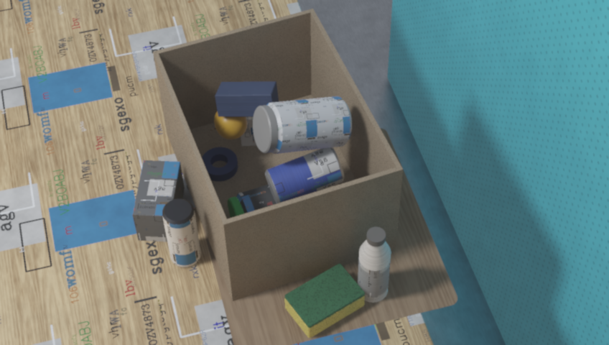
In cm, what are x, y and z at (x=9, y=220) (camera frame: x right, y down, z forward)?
(-52.9, 8.6, 195.5)

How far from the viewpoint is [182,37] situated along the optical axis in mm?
2241

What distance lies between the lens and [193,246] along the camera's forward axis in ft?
6.060

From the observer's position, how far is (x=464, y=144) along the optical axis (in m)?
2.582

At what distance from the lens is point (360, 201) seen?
5.768 ft

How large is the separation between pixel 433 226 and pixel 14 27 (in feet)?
3.851

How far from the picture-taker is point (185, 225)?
5.878 feet

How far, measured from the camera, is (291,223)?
173.3cm

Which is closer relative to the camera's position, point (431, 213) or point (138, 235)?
point (138, 235)

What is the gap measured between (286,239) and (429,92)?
1.107 metres

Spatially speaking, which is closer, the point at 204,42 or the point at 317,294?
the point at 317,294

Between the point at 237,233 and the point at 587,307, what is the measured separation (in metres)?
0.747

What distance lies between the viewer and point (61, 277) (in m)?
1.877

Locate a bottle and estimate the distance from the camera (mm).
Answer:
(374, 265), 1751 mm

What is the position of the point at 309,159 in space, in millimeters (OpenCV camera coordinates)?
(8, -21, 1826)

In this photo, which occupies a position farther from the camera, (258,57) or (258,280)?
(258,57)

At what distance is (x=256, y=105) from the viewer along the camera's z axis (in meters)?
1.898

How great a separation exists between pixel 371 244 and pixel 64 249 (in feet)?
1.841
